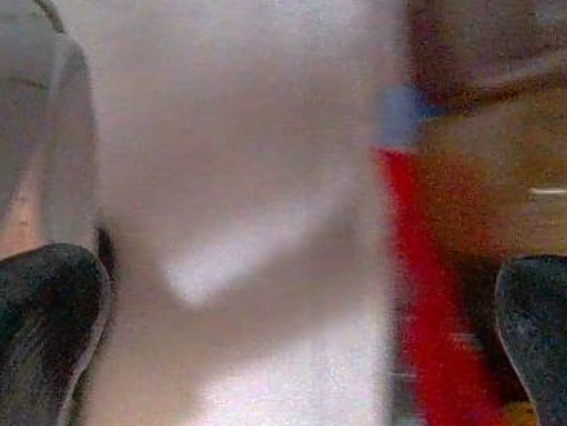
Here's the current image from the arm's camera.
Give me the range from the camera to the point at <278, 191>. (Unit: inches) A rough figure will do. Number only.
=> 23
Give me the range from the camera to the point at <34, 285>. (Unit: inches) A rough figure will do. Number only.
=> 3
Give me the range from the camera to the point at <189, 45>. (Unit: inches) A rough figure will do. Number only.
=> 22
Give me the range from the camera to the point at <116, 6>. (Unit: inches) A rough figure will do. Number only.
=> 22
